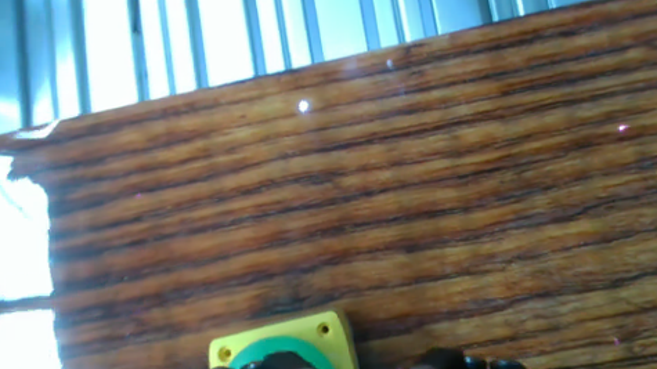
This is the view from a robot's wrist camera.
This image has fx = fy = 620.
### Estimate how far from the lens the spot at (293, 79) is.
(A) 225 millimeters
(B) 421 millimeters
B

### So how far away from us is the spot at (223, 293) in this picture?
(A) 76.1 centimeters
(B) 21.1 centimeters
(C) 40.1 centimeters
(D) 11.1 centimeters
C

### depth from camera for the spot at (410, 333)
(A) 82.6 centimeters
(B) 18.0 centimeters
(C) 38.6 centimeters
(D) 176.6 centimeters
C

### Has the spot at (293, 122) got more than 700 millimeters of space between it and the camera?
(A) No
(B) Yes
A

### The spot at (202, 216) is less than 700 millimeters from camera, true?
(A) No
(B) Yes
B

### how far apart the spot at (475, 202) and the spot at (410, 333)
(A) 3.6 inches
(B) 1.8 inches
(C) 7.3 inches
A

